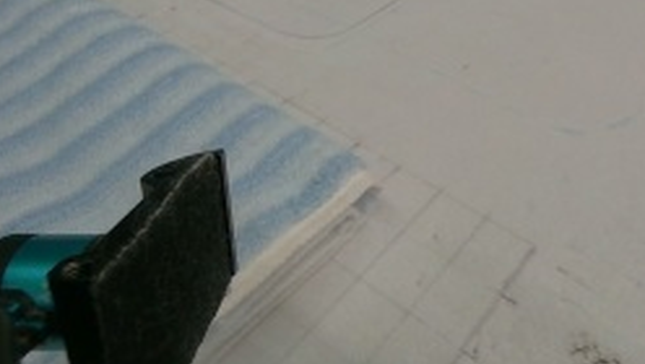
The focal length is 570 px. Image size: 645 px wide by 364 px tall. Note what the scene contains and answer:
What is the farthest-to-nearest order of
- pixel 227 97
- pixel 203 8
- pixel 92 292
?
1. pixel 203 8
2. pixel 227 97
3. pixel 92 292

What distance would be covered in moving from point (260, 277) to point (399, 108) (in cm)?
9.7

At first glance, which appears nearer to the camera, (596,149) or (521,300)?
(521,300)

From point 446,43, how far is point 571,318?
151 millimetres

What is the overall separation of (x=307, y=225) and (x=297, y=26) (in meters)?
0.12

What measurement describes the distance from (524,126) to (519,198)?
0.04 metres

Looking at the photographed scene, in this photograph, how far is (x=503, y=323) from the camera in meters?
0.17

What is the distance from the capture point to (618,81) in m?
0.25

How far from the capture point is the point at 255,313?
0.578ft

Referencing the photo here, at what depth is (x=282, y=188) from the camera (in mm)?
207

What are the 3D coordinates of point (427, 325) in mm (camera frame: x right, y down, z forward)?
(32, 44, 170)

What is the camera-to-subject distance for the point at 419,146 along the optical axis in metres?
0.22

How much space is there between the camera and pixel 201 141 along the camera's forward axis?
0.739 feet

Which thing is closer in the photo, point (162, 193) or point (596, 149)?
point (162, 193)

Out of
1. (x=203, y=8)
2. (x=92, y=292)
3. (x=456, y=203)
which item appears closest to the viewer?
(x=92, y=292)

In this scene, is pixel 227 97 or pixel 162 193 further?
pixel 227 97

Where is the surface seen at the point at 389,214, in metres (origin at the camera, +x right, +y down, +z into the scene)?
(0.024, 0.011, 0.200)

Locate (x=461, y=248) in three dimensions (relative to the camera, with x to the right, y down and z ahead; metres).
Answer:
(0.048, 0.022, 0.189)

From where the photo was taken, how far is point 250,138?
0.739 feet

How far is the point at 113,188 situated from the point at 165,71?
2.65 inches

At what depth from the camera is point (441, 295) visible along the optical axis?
0.582ft

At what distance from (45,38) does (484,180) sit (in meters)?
0.21

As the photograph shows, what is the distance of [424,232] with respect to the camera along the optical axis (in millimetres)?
194
